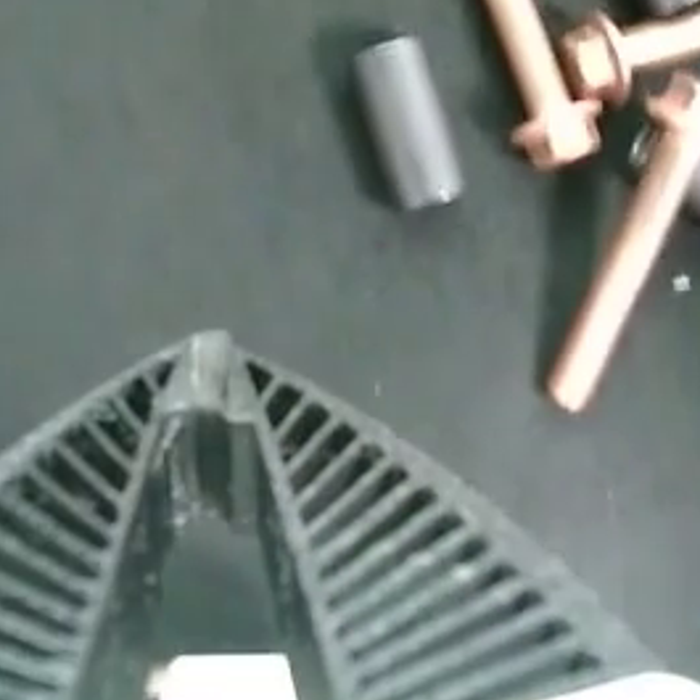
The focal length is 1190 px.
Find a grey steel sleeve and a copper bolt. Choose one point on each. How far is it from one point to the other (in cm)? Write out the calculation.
Grey steel sleeve: at (392, 70), depth ≈ 24.1 cm
Copper bolt: at (698, 114), depth ≈ 23.1 cm
Offset in the image plane ≈ 6.0 cm
Depth offset = 24.1 − 23.1 = 1.0 cm
Total distance = √(offset in the image plane² + depth offset²) = √(6.0² + 1.0²) = 6.1 cm
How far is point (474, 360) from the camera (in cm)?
25.5
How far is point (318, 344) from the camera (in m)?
0.25
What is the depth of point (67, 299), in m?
0.25
